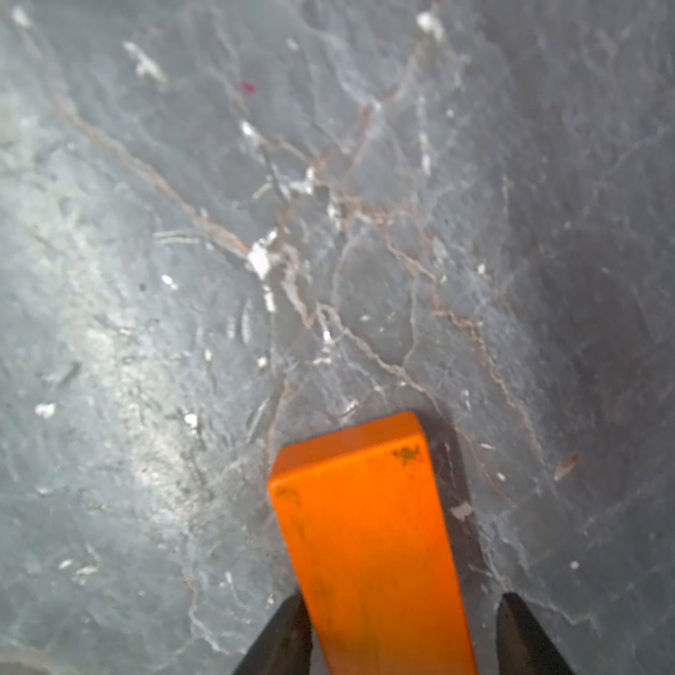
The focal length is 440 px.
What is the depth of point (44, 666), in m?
0.094
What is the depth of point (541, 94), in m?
0.083
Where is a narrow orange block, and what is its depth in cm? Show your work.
Pixel: (355, 498)
Edges: (316, 631), (460, 597)
Apparent size = √((460 - 316)² + (631 - 597)²) = 148 px
True size ≈ 2.8 cm
Distance = focal length · true size / apparent size = 440 · 2.8 / 148 = 8.3 cm
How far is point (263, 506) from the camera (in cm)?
9.3
